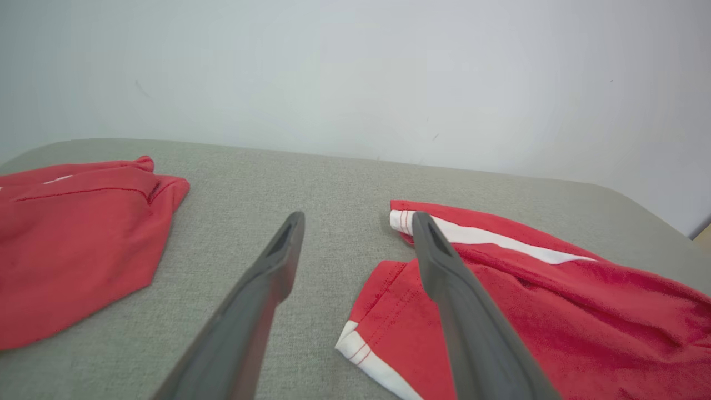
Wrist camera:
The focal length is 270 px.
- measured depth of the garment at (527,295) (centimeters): 19
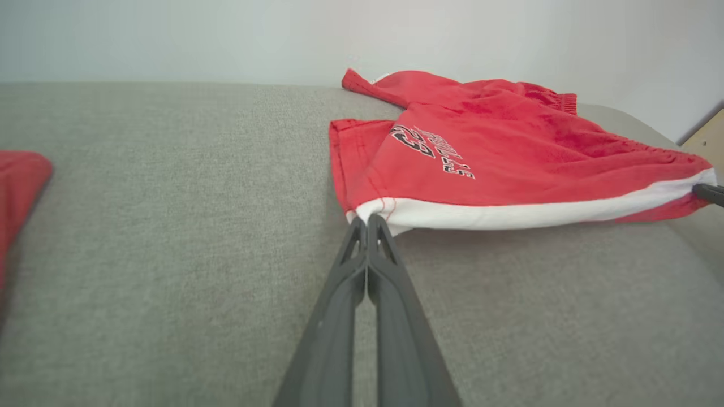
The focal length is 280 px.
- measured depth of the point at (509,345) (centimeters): 13
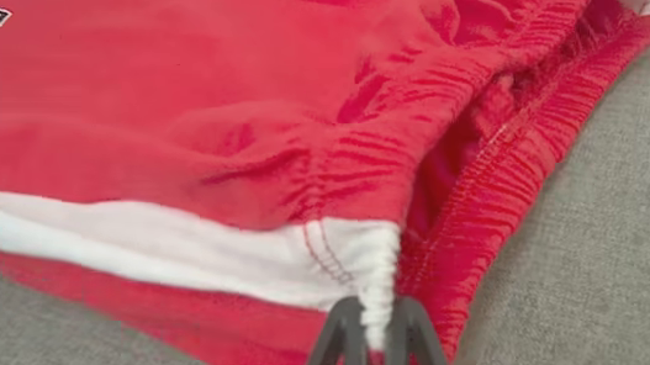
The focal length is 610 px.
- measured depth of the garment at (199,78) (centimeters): 20
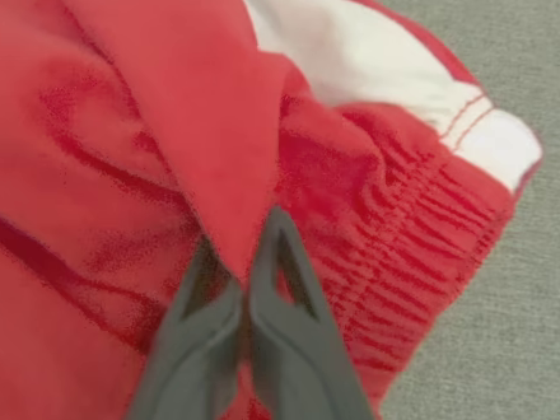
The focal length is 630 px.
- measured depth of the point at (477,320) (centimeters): 21
